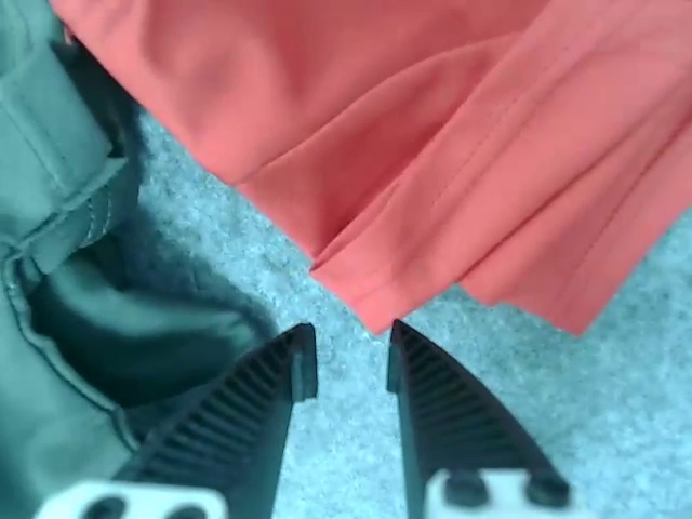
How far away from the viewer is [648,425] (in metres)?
0.190

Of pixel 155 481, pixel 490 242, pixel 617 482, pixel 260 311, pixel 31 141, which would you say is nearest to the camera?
pixel 155 481

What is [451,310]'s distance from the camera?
168mm

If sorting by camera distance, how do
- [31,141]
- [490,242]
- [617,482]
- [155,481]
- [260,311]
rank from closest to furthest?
[155,481], [31,141], [490,242], [260,311], [617,482]

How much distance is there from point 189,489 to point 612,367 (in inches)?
6.29

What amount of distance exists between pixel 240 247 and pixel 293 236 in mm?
21

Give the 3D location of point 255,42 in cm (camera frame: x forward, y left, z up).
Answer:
(12.6, 2.2, 5.6)

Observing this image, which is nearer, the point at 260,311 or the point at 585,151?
the point at 585,151

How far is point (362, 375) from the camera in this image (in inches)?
6.98

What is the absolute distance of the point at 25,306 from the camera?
12.2cm

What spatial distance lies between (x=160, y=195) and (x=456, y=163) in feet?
0.294

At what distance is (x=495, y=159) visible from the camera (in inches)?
5.27

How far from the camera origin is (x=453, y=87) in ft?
0.442

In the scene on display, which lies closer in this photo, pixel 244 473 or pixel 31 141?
pixel 244 473

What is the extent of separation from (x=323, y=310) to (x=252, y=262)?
1.16 inches

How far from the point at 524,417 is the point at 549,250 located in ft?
0.247

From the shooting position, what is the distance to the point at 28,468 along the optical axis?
0.125m

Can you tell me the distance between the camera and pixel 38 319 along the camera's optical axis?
12.9cm

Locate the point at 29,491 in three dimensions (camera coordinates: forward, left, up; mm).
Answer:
(124, 80, -59)

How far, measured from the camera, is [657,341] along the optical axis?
0.577 feet

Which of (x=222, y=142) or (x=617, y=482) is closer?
(x=222, y=142)

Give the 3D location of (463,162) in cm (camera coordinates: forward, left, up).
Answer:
(13.5, -3.3, 2.7)

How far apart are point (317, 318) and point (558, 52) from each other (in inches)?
4.19
